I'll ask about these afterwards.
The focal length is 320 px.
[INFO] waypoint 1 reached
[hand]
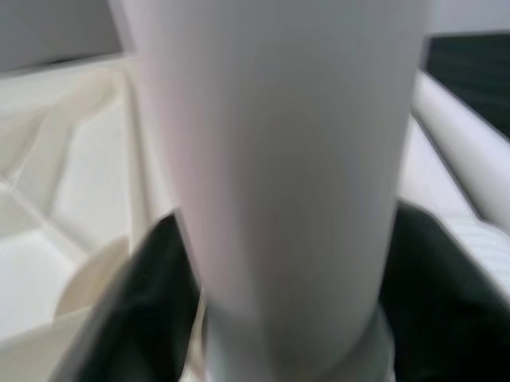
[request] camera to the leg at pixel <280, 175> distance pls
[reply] The leg at pixel <280, 175> has a depth from the camera of 5.3 centimetres.
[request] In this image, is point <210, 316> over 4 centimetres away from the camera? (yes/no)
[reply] Yes
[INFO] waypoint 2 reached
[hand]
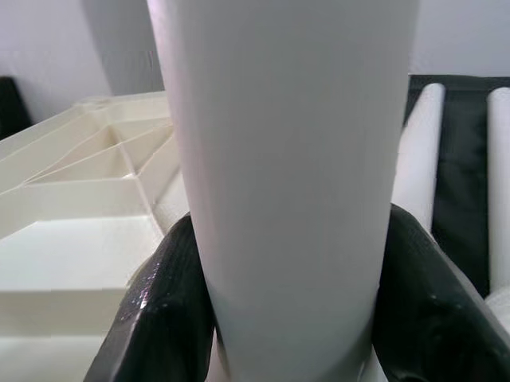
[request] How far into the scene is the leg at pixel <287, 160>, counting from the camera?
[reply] The photo places the leg at pixel <287, 160> at a depth of 5.1 centimetres.
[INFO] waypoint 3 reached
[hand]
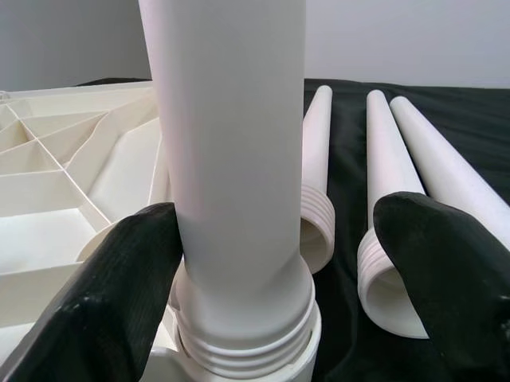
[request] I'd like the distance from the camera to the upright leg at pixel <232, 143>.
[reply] From the lens, the upright leg at pixel <232, 143> is about 6.9 centimetres away.
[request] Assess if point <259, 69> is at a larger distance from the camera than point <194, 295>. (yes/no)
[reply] No
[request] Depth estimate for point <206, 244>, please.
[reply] The range from the camera to point <206, 244> is 8.1 centimetres.
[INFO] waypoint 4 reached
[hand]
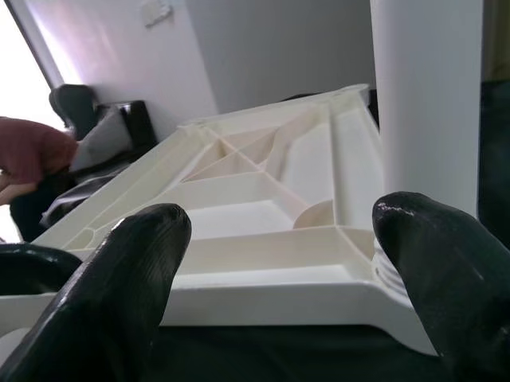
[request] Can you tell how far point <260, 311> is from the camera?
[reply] The z-distance from the camera to point <260, 311> is 17.9 centimetres.
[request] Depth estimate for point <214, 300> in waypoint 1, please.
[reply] The depth at point <214, 300> in waypoint 1 is 6.1 centimetres.
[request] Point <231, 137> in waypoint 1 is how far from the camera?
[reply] Looking through the camera, point <231, 137> in waypoint 1 is about 5.1 centimetres away.
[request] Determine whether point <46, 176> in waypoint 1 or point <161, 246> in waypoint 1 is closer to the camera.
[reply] Checking point <46, 176> in waypoint 1 against point <161, 246> in waypoint 1, the one with less depth is point <161, 246> in waypoint 1.
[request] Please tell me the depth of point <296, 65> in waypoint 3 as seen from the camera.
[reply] The depth at point <296, 65> in waypoint 3 is 7.0 centimetres.
